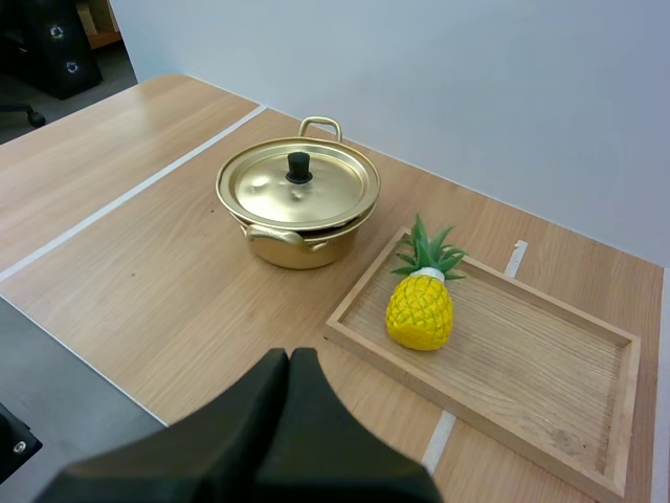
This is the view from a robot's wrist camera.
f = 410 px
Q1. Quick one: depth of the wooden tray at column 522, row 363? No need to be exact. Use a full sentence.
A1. The estimated depth of the wooden tray at column 522, row 363 from the camera is 38cm.

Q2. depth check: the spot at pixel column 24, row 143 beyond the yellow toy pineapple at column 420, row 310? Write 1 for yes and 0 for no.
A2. 1

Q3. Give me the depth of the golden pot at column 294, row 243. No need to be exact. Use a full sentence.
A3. The camera sees the golden pot at column 294, row 243 at a depth of 37cm.

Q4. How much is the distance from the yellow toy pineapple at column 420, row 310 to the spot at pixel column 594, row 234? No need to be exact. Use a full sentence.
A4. In the real scene, the yellow toy pineapple at column 420, row 310 and the spot at pixel column 594, row 234 are separated by 31cm, point to point.

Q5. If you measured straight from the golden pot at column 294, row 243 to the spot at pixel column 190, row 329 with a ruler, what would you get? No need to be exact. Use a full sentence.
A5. The direct distance between the golden pot at column 294, row 243 and the spot at pixel column 190, row 329 works out to 13cm.

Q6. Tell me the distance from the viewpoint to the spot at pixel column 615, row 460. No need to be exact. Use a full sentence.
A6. The distance between the lens and the spot at pixel column 615, row 460 is 31cm.

